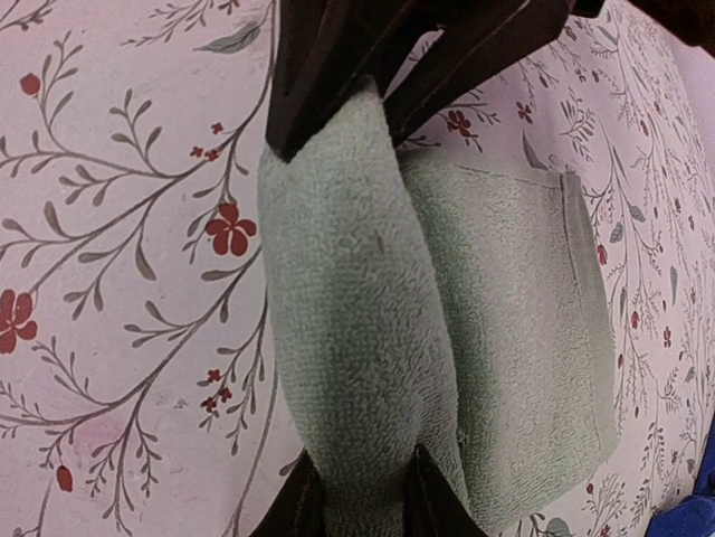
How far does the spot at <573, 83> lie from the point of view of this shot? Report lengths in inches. 7.9 inches
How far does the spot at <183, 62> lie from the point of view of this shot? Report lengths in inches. 4.2 inches
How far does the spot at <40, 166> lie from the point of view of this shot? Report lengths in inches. 3.4 inches
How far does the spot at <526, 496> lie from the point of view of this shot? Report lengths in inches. 4.8 inches
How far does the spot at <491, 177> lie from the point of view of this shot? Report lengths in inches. 5.9 inches
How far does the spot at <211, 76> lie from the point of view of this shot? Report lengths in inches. 4.4 inches
